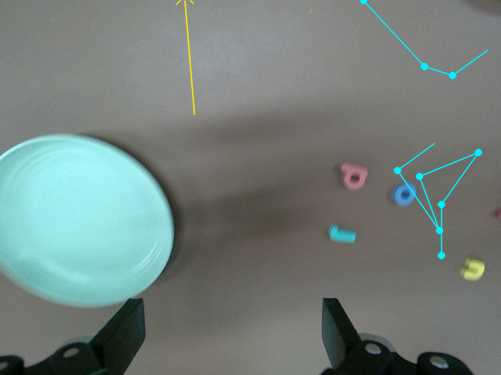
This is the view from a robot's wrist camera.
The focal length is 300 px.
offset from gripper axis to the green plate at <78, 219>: 0.185 m left, 0.015 m up.
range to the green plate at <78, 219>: 0.338 m.
